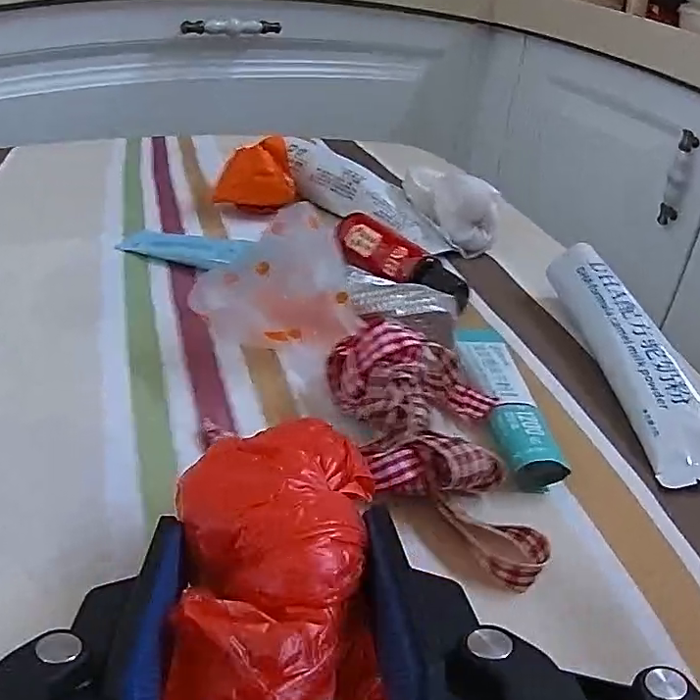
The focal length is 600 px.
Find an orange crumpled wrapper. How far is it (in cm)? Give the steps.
Pixel: (254, 175)
Edge pixels: (212, 189), (289, 168)
Apparent size = sqrt((289 - 212)^2 + (189 - 168)^2) = 80 px
Physical size: about 4.3 cm
Depth = focal length * physical size / apparent size = 600 * 4.3 / 80 = 32.2 cm
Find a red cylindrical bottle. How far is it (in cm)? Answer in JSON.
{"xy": [386, 250], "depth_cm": 25.6}
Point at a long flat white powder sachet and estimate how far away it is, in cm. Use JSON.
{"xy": [641, 363], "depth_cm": 20.3}
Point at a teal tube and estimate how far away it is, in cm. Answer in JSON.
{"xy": [509, 412], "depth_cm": 18.5}
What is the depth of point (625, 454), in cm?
18.6
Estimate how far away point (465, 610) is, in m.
0.09
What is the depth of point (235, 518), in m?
0.11
